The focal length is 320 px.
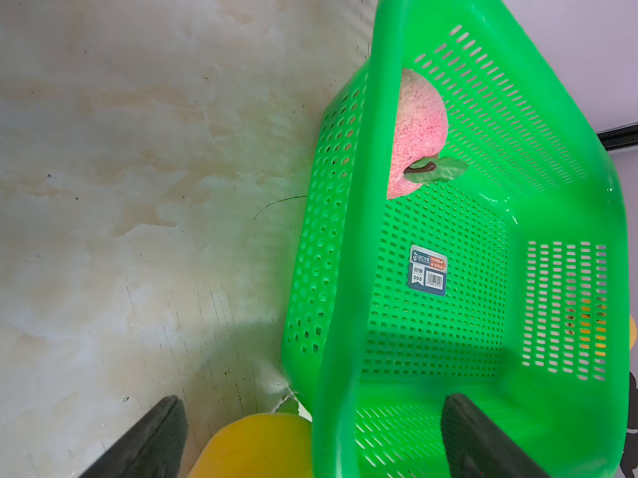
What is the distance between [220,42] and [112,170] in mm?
93

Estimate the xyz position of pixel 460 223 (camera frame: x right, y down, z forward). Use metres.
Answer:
(0.141, -0.015, 0.319)

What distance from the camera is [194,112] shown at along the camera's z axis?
0.557 feet

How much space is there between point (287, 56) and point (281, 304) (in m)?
0.153

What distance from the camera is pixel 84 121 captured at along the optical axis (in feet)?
0.459

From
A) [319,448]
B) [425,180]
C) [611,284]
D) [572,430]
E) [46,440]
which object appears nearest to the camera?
[319,448]

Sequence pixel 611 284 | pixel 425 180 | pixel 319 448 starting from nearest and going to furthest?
pixel 319 448 → pixel 425 180 → pixel 611 284

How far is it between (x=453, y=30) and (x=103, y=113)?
192 millimetres

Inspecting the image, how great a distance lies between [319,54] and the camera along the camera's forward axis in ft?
0.736

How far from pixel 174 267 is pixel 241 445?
0.280ft

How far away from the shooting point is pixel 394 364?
9.89 inches

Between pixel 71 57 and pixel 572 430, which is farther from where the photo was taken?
pixel 572 430

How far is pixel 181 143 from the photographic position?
165 mm

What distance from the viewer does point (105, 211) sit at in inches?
5.65

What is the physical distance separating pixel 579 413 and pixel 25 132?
458 millimetres

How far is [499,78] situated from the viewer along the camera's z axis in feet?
0.712

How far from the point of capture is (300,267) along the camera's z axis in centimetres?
18.8

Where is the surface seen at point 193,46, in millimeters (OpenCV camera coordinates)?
(-69, -100, 171)

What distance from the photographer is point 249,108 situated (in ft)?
0.624

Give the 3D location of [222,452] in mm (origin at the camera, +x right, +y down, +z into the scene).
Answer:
(-43, 88, 137)

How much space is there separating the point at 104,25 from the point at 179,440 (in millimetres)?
172

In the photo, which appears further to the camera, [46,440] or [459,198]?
[459,198]
